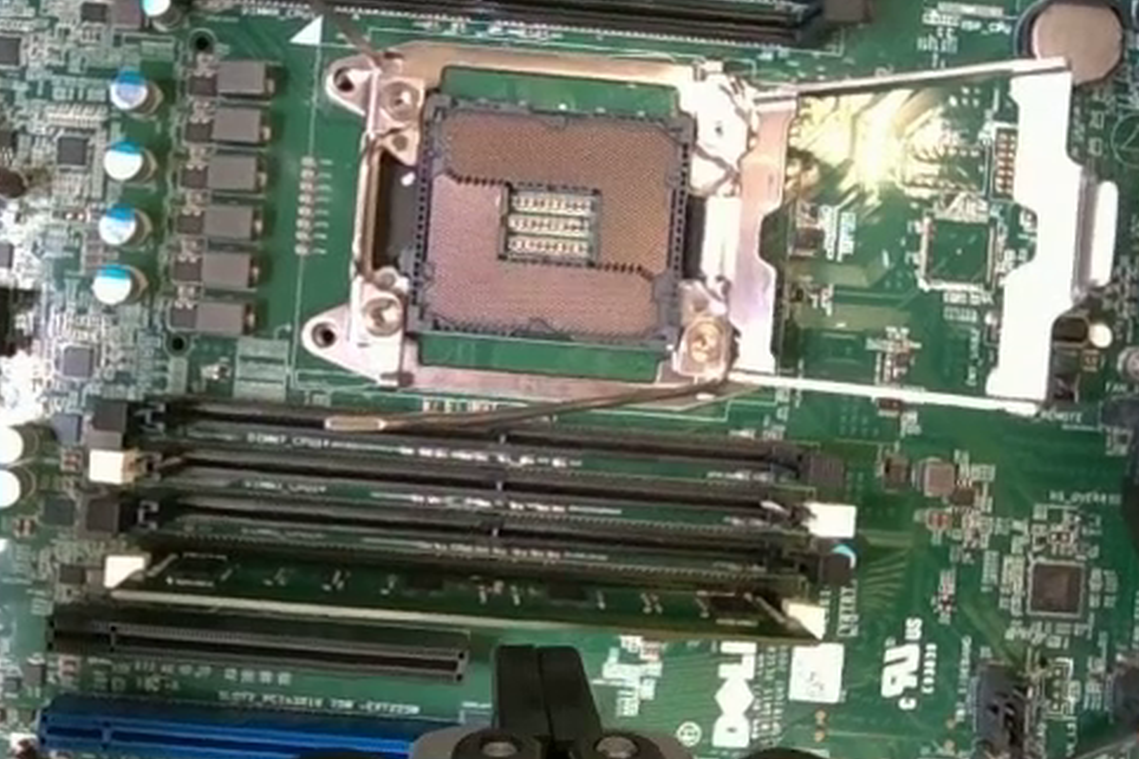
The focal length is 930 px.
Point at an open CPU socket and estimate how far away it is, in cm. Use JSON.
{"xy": [530, 211], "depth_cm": 20.7}
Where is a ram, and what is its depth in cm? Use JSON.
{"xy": [473, 578], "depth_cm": 19.7}
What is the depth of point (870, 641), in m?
0.207
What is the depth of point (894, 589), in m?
0.207
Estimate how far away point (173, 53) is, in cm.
20.5
